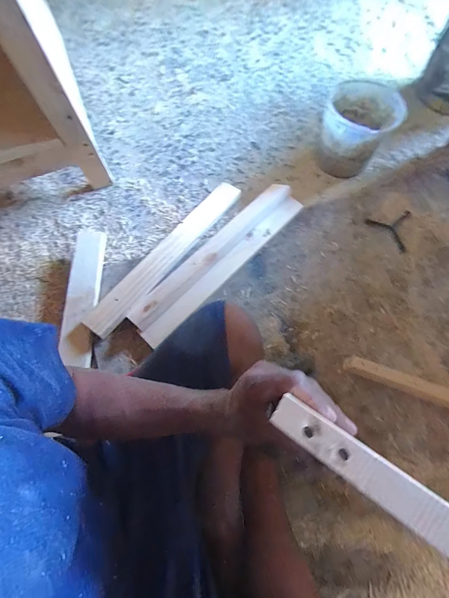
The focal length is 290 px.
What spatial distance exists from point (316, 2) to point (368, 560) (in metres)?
1.955

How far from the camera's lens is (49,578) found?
217 mm

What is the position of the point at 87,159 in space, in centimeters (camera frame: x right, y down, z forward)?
(-36.3, -37.0, 76.5)

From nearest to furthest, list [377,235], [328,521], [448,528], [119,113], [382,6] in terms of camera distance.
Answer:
[448,528]
[328,521]
[377,235]
[119,113]
[382,6]

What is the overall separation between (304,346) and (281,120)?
0.792 meters

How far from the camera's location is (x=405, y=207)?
2.676 ft

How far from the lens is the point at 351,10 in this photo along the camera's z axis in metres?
1.231

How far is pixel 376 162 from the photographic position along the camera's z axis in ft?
3.077

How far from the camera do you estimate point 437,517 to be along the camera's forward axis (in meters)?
0.184

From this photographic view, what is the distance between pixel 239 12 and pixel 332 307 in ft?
4.526

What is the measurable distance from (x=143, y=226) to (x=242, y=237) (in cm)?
29.4

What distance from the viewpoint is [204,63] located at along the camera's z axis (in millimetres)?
1097

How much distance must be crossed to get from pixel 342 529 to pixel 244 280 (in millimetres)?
557

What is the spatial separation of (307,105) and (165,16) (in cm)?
84.1

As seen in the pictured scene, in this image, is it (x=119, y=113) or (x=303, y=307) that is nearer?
(x=303, y=307)

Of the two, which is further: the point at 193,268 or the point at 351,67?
the point at 351,67

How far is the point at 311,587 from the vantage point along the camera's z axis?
43.2 centimetres

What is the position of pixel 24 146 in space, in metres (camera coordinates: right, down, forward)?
(-0.476, -0.365, 0.693)

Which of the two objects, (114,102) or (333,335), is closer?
(333,335)

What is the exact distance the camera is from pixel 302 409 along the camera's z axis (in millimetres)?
230

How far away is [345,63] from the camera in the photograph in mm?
1104

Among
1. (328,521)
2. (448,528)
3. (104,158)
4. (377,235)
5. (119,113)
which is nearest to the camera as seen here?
(448,528)

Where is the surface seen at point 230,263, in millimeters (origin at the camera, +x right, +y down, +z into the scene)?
(16, -92, 737)
